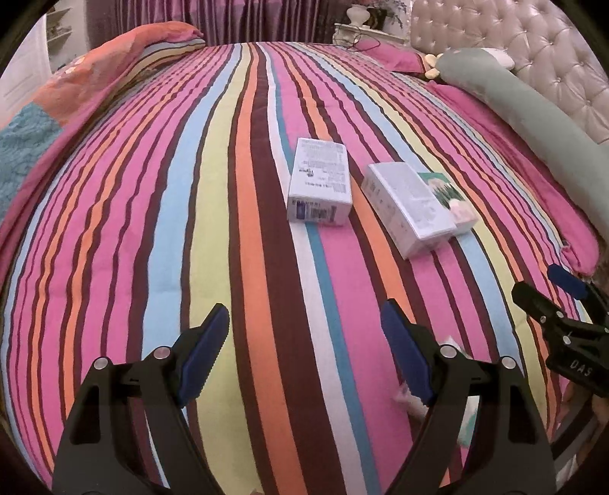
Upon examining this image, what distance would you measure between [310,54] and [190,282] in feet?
2.92

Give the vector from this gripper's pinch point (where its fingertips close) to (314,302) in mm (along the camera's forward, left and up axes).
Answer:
(23, -7, -2)

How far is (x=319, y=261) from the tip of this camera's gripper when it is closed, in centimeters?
4.8

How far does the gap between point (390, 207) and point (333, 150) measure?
73 mm

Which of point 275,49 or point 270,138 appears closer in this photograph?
point 270,138

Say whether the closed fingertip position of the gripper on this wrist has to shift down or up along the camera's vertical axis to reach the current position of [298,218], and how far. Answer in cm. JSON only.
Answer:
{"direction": "up", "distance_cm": 5.7}

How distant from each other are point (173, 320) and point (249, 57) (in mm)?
797

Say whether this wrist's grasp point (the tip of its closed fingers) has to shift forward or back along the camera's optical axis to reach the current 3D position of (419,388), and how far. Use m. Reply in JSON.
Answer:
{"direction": "back", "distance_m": 0.067}

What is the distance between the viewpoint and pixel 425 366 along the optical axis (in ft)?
0.21

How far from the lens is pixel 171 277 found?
15.1 centimetres

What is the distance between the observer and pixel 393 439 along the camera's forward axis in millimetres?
103

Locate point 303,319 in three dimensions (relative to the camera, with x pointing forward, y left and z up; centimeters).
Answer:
(14.6, 0.0, -4.6)

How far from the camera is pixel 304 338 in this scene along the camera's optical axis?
14.0 cm

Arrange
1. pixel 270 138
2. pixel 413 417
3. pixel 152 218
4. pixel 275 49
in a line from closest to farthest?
pixel 413 417
pixel 152 218
pixel 270 138
pixel 275 49

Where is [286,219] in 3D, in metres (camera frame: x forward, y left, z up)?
(0.189, 0.015, 0.023)

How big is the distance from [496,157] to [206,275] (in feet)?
1.82

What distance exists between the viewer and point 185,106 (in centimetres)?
30.6

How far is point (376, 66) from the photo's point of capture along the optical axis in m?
0.63

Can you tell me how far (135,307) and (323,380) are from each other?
0.14m

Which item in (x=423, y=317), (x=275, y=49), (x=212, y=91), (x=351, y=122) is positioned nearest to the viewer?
(x=423, y=317)

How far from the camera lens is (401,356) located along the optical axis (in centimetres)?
8.3

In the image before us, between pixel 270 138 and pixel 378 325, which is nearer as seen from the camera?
pixel 378 325

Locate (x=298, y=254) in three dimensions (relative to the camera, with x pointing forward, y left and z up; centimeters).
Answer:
(17.2, 0.4, -0.5)

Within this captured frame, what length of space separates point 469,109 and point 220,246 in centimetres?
68.9

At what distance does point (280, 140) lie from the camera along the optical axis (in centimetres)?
25.3

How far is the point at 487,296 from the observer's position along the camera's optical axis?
16.4cm

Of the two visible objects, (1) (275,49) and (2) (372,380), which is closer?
(2) (372,380)
